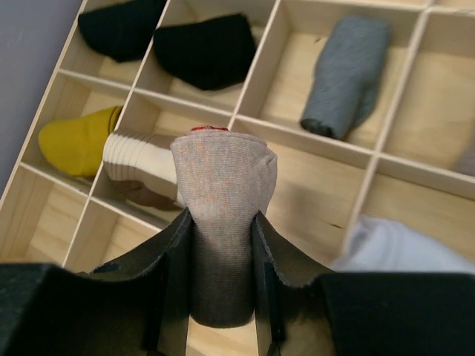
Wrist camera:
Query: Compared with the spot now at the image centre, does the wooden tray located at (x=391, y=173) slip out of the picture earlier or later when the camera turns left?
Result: earlier
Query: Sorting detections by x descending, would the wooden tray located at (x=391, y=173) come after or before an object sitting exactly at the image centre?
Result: before
